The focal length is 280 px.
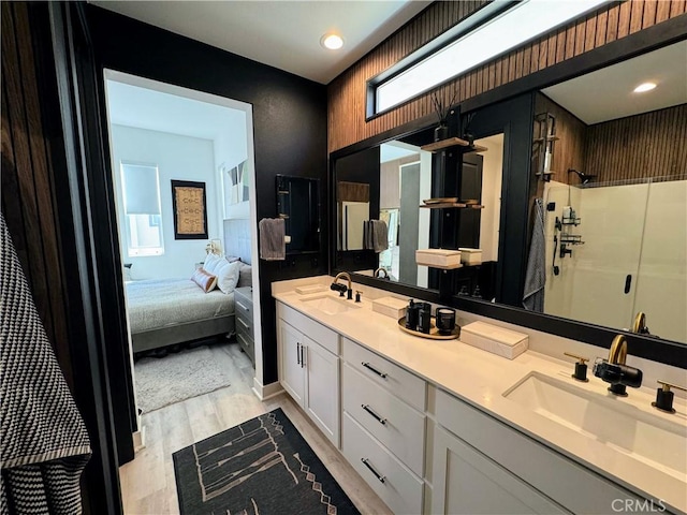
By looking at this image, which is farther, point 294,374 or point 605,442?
point 294,374

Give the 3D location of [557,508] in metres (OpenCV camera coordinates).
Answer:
(0.59, 0.69, 0.77)

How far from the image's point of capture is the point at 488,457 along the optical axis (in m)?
0.92

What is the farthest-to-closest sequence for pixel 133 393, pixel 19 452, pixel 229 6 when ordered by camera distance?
1. pixel 133 393
2. pixel 229 6
3. pixel 19 452

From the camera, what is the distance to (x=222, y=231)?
5109 millimetres

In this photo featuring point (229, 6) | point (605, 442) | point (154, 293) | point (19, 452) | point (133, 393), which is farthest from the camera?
point (154, 293)

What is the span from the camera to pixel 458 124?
151 cm

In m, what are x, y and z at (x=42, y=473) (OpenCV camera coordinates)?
(-0.67, 0.48, 0.62)

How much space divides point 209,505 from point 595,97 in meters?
2.64

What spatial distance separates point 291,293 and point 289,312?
275mm

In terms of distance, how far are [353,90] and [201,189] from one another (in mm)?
4012

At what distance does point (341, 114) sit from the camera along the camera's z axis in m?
2.35

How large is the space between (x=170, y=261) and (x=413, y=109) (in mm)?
4833

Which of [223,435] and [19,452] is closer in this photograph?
[19,452]

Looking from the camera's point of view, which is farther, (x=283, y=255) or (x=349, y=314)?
(x=283, y=255)

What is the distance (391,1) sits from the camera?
5.12ft

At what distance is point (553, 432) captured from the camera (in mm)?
797

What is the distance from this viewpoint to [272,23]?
1.70 metres

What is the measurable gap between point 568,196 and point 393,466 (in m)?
1.45

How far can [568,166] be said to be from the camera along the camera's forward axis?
47.7 inches

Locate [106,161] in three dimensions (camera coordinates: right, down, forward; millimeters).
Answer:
(-1430, -580, 1692)

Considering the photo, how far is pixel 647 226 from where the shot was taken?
1.10m

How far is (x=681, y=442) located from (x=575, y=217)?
32.6 inches
